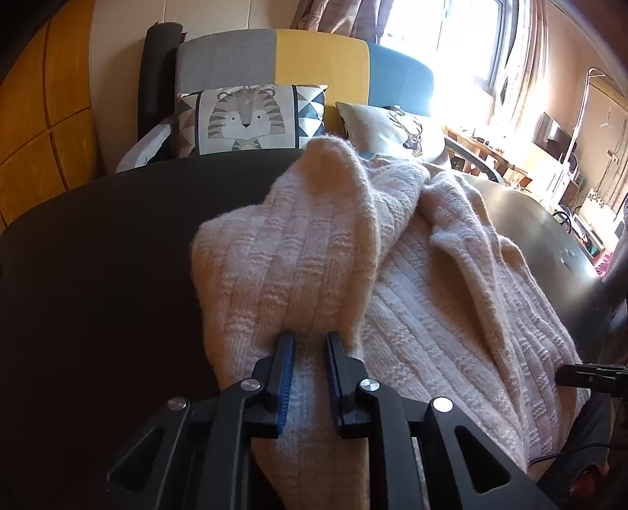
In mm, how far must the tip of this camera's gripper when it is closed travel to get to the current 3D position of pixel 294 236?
57

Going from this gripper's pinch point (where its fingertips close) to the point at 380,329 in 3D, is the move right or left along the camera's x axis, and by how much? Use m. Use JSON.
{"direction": "right", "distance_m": 0.050}

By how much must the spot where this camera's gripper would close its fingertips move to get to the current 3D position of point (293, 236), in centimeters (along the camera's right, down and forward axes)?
(-0.9, -5.6, 0.9)

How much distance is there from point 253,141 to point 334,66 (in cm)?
47.1

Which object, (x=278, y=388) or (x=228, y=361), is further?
(x=228, y=361)

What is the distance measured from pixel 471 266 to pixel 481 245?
2.9cm

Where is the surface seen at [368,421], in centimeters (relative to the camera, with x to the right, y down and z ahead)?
(2.0, 5.1, 6.8)

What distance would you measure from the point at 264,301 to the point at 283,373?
4.1cm

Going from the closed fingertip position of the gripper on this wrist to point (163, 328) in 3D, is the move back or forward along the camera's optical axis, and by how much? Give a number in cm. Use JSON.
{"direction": "forward", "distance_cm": 2.7}

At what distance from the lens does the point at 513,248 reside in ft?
0.703

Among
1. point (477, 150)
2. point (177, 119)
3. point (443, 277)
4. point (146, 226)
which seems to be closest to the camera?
point (443, 277)

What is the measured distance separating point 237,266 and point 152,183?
11.84 inches

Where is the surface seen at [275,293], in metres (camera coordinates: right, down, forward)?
(-0.017, 0.011, 0.120)

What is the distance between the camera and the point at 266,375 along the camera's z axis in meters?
0.089

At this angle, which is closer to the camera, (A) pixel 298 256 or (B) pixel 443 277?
(A) pixel 298 256

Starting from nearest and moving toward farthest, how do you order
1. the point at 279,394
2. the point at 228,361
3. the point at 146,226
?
the point at 279,394, the point at 228,361, the point at 146,226

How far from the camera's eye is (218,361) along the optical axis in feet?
0.357

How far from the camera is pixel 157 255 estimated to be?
0.206 m

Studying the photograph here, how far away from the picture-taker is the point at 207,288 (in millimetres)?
126

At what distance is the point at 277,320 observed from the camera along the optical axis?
0.117 m

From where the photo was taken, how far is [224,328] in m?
0.113

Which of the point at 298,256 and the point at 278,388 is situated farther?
the point at 298,256

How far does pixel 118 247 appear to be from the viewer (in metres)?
0.208

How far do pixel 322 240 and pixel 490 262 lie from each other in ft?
0.541

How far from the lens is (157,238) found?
0.727 ft

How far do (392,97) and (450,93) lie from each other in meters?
0.665

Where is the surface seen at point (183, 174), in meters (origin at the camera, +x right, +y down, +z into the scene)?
(-0.197, -0.152, 0.318)
